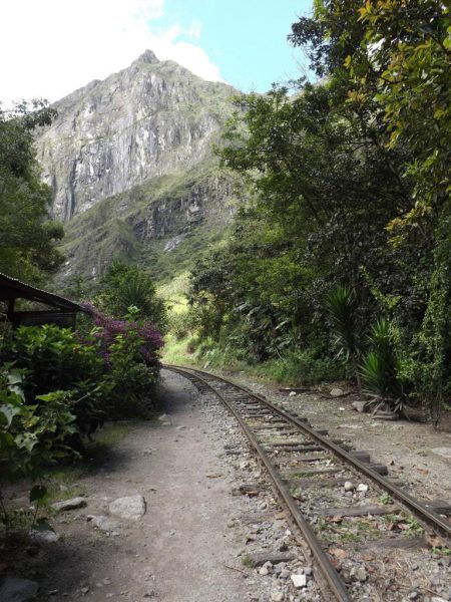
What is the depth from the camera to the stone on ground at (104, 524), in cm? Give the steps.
Opposite edges: (87, 518), (117, 528)
Real size across the view ~ 32.0 cm
Size in the image = sqrt((117 - 87)**2 + (528 - 518)**2) = 32 px
Focal length ~ 420 px
Depth = focal length * real size / size in the image = 420 * 32.0 / 32 = 420.0 cm
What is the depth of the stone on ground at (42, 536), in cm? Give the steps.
Opposite edges: (30, 535), (59, 536)
Real size across the view ~ 26.0 cm
Size in the image = sqrt((59 - 30)**2 + (536 - 535)**2) = 29 px
Depth = focal length * real size / size in the image = 420 * 26.0 / 29 = 376.6 cm
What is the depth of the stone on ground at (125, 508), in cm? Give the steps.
Opposite edges: (108, 507), (146, 507)
Real size across the view ~ 40.8 cm
Size in the image = 146 - 108 = 38 px
Depth = focal length * real size / size in the image = 420 * 40.8 / 38 = 450.9 cm
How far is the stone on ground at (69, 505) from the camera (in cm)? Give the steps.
Opposite edges: (53, 508), (86, 500)
Real size across the view ~ 36.3 cm
Size in the image = sqrt((86 - 53)**2 + (508 - 500)**2) = 34 px
Depth = focal length * real size / size in the image = 420 * 36.3 / 34 = 448.4 cm
